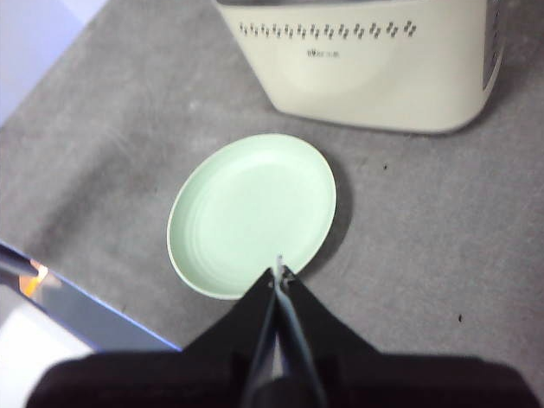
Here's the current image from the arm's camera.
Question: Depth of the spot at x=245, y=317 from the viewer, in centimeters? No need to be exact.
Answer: 9cm

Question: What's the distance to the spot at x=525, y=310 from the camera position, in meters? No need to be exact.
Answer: 0.30m

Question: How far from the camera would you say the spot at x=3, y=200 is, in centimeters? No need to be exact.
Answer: 65cm

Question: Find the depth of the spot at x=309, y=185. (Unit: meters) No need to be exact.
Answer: 0.42m

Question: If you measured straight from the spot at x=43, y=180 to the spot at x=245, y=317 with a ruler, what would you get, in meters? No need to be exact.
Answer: 0.65m

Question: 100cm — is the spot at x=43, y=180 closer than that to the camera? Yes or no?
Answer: yes

